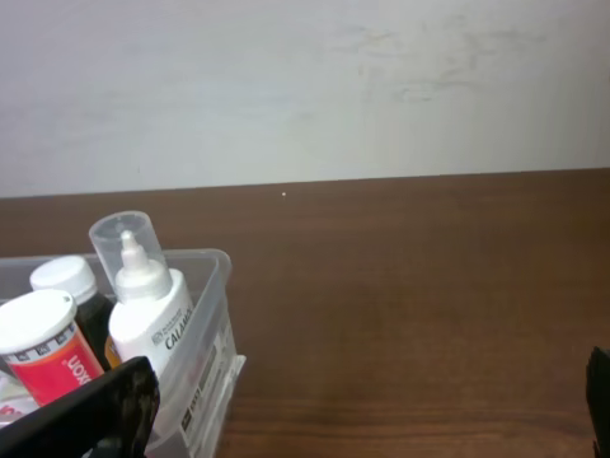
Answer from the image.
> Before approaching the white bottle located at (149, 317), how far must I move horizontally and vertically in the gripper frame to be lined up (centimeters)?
11.4 cm left, 6.8 cm down
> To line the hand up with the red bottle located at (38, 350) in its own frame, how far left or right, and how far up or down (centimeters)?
13.0 cm left, 4.5 cm down
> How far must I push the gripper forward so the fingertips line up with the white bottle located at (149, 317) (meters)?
0.113 m
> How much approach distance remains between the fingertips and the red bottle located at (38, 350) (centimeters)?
5.9 cm
